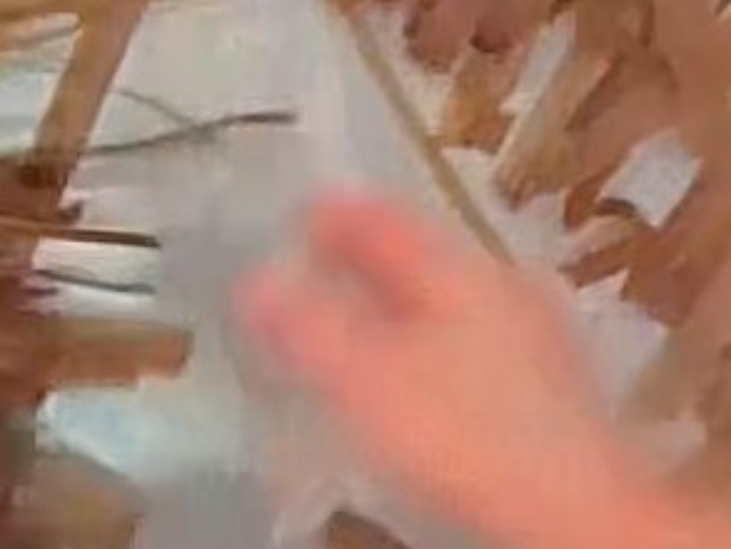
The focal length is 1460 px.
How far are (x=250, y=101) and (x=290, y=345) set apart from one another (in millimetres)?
89

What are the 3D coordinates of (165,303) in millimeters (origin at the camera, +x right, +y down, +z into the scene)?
(-70, 10, 511)

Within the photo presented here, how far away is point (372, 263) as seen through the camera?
0.530m

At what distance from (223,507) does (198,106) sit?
0.144m

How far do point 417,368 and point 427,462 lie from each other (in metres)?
0.035

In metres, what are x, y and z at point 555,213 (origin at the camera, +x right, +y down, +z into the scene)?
(0.069, -0.022, 0.534)

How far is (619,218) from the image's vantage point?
21.07 inches

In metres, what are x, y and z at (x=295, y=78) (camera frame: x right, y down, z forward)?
(-0.025, -0.070, 0.522)

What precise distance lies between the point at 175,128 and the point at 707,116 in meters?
0.191

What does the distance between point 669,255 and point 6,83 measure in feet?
0.806

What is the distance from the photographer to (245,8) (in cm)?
52.2

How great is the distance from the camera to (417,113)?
0.526m

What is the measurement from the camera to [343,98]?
524mm

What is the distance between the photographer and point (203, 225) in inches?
20.26

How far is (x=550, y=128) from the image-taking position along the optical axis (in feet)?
1.734

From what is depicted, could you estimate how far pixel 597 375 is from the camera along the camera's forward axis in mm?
542

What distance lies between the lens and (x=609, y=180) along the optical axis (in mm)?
533

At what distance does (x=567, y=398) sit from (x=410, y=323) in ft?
0.213
